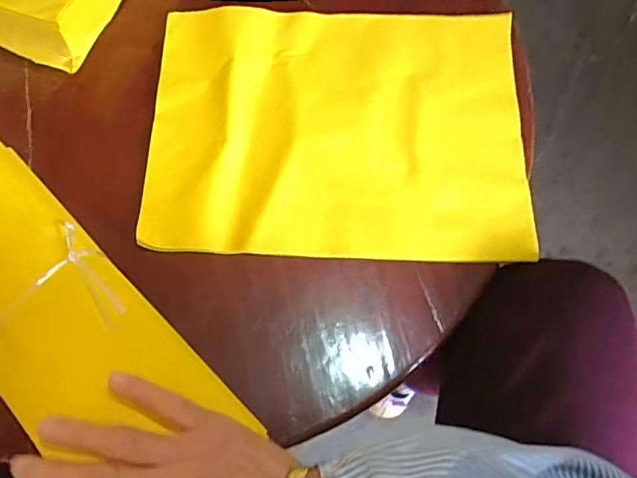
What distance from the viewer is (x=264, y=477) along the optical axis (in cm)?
29.2

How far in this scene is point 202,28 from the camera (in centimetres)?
52.7

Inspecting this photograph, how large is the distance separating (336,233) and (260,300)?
0.298ft

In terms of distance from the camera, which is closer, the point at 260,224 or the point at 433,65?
the point at 260,224

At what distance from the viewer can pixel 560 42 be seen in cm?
119.9

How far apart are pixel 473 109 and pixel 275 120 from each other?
7.50 inches

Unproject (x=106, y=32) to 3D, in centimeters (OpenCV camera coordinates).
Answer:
(-22.7, -22.1, 52.6)

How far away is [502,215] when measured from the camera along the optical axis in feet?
1.545

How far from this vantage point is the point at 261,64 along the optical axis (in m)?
0.514

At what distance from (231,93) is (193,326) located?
0.759 feet

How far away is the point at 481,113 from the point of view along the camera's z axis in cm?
50.8

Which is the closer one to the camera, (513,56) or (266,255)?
(266,255)

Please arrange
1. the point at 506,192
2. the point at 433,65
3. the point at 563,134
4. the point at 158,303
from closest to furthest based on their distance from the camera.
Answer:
the point at 158,303 → the point at 506,192 → the point at 433,65 → the point at 563,134

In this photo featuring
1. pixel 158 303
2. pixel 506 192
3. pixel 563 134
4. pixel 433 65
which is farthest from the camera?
pixel 563 134

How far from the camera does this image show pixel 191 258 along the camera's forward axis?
0.436 m

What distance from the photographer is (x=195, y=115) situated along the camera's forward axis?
19.16 inches

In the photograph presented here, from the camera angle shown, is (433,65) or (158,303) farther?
(433,65)

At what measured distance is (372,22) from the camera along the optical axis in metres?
0.547

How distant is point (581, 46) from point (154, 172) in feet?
3.549

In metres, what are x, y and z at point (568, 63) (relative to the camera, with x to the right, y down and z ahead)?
(0.535, -0.380, 1.180)

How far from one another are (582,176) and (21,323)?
1004 millimetres

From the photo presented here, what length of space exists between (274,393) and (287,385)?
1.3 centimetres

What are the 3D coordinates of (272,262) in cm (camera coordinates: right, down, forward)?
(-4.1, 2.1, 44.3)
